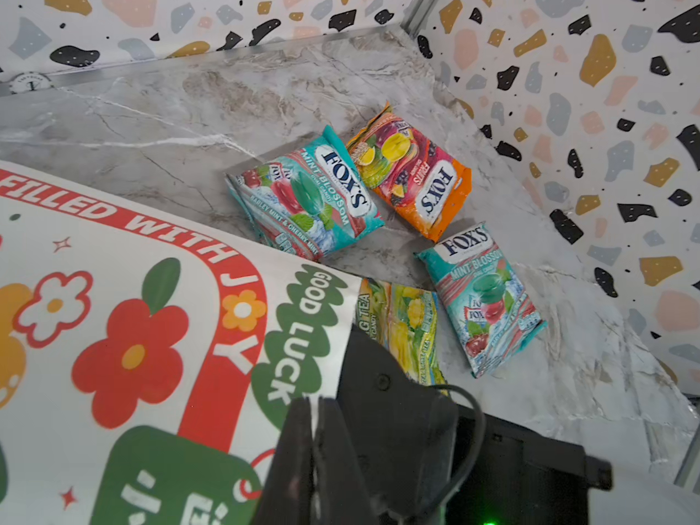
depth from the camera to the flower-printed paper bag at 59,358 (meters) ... 0.133
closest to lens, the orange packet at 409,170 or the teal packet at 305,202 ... teal packet
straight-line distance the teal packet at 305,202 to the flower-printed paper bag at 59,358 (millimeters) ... 284
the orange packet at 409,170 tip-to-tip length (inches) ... 6.5
